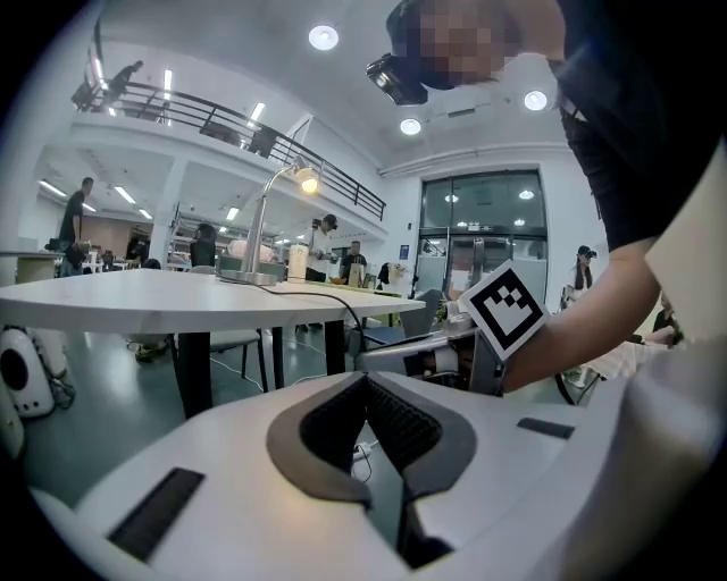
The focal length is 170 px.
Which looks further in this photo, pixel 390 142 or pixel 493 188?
pixel 390 142

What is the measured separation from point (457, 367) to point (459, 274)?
4.860 meters

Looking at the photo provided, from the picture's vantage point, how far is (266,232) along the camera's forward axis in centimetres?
288.2

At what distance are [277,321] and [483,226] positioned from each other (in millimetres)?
5173

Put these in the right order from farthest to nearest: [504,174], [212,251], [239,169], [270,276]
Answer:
[504,174]
[239,169]
[212,251]
[270,276]

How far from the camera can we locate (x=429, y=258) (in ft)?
15.734

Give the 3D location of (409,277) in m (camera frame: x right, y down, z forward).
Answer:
(1.305, -0.381, 4.789)

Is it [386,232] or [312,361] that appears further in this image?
[386,232]

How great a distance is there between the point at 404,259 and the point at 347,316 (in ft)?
16.609

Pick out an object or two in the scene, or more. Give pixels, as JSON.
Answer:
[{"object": "dark cord", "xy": [322, 294]}]

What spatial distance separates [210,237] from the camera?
3.858ft

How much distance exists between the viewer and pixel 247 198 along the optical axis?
10.594 feet

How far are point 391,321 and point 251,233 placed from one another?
6.261 ft

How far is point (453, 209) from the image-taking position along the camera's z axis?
4.370 meters

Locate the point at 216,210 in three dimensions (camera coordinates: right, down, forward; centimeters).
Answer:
(-387.6, -212.2, 346.4)

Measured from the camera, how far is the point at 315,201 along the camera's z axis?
3.352 metres

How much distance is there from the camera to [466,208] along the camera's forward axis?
414.2 cm

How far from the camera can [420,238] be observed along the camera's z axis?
4.961 metres
